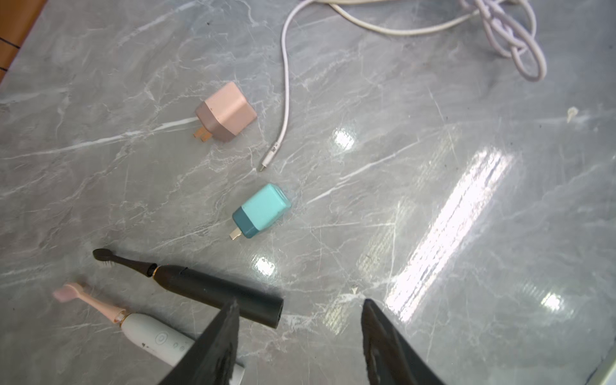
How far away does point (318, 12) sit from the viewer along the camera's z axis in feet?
0.759

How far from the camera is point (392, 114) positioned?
0.709 ft

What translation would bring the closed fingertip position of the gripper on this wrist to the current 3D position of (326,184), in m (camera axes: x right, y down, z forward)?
(0.026, -0.055, 0.126)

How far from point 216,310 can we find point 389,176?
0.221m

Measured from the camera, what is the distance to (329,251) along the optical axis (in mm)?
217

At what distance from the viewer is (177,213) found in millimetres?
240

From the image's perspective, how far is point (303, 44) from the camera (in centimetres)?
23.2

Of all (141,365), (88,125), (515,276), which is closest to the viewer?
(515,276)

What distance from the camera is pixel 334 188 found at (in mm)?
220

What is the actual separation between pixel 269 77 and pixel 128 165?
0.189 m

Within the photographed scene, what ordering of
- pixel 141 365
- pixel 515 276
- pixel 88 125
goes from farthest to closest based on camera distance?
pixel 88 125 > pixel 141 365 > pixel 515 276

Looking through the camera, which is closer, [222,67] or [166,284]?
[166,284]

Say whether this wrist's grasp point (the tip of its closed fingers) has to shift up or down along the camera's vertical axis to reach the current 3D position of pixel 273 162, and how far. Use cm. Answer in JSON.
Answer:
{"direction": "up", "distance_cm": 7.7}

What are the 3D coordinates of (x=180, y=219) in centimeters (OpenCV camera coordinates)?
(-13.4, 3.2, 24.0)

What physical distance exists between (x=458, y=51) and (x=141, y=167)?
356 millimetres

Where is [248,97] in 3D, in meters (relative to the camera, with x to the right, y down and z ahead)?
(-0.058, -0.094, 0.237)

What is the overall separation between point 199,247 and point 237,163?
0.095 m

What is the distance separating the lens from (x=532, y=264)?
19.4cm

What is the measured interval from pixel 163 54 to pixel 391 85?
0.852 feet

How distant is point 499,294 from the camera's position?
196 millimetres

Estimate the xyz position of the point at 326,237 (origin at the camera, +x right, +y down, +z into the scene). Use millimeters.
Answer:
(25, 45, 218)

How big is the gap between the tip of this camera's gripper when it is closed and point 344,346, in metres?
0.154

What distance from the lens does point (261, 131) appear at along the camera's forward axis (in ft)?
0.763

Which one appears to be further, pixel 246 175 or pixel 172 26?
pixel 172 26

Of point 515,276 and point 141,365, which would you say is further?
point 141,365

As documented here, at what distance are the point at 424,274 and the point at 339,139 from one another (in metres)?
0.147

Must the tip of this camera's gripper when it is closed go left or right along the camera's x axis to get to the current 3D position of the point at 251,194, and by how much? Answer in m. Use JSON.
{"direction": "left", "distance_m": 0.054}
